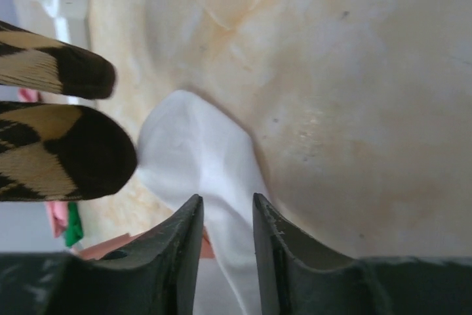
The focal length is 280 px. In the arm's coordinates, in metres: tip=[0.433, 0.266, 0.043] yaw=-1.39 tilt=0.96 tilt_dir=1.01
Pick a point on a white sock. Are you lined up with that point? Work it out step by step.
White sock: pixel (195, 153)
Spot straight below the gripper: (247, 191)
Gap right in the picture: about -0.044 m
Gap up in the picture: about 0.014 m
Picture right, in the arm's axes = (cos(yaw), sin(yaw)) = (cos(-1.39), sin(-1.39)) = (0.180, -0.984)
Picture up, in the arm's axes = (-sin(yaw), cos(yaw)) = (0.984, 0.180)
Move = gap right * picture right + gap up * picture up = -0.044 * (0.180, -0.984) + 0.014 * (0.984, 0.180) = (0.006, 0.046) m
Target = tip + move = (0.433, 0.266) + (0.006, 0.046) = (0.439, 0.312) m
Length of the move = sqrt(0.006^2 + 0.046^2) = 0.046 m
Lined up (within 0.02 m)? 0.046 >= 0.02, so no
